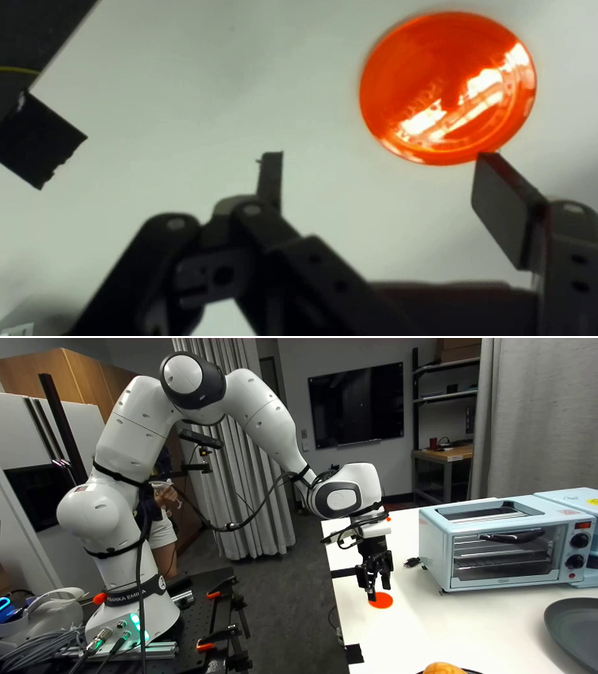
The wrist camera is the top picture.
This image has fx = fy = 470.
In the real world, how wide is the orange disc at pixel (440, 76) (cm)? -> Roughly 7 cm.
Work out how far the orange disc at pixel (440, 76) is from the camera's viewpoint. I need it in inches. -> Roughly 8 in.
